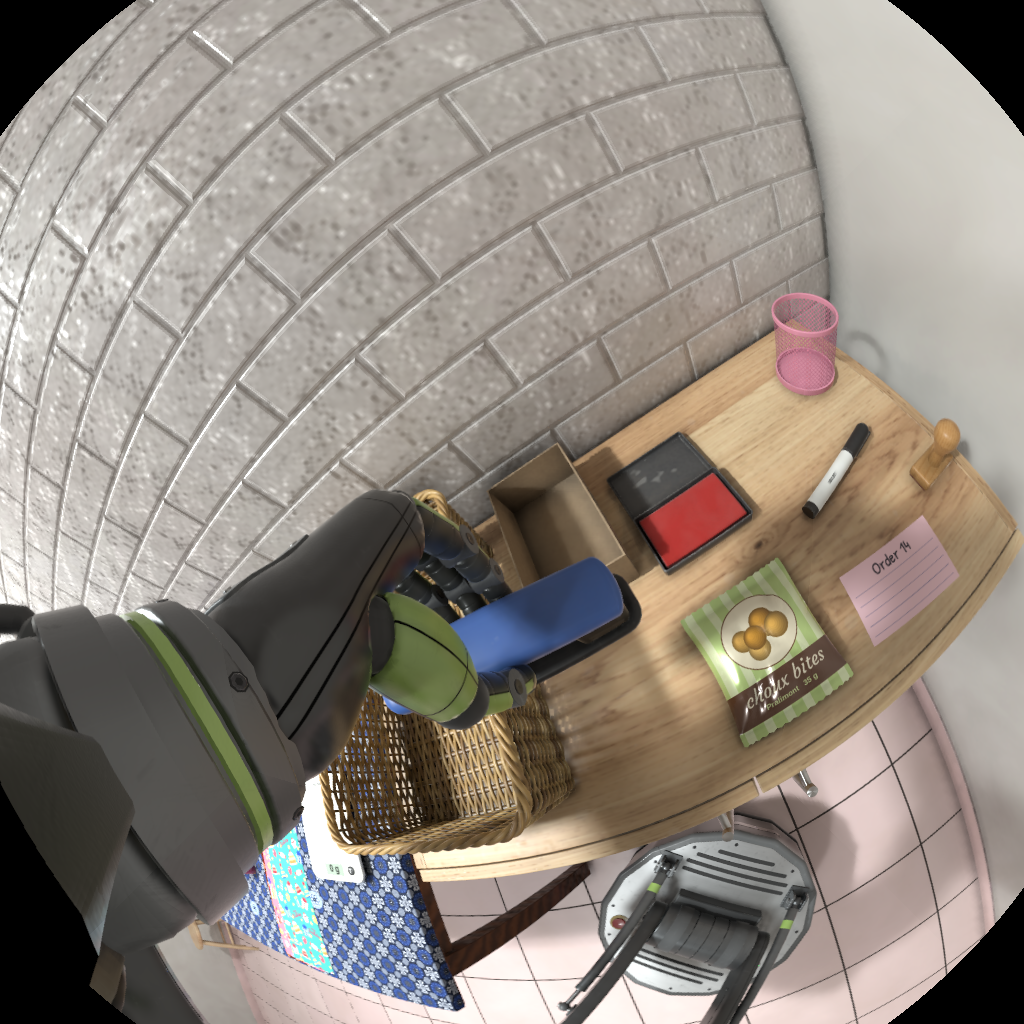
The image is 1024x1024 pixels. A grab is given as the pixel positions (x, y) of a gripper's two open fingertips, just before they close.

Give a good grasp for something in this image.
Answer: [[825, 461], [852, 480]]

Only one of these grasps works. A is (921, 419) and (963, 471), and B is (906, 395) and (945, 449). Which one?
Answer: A

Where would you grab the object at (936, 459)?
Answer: [[925, 427], [958, 462]]

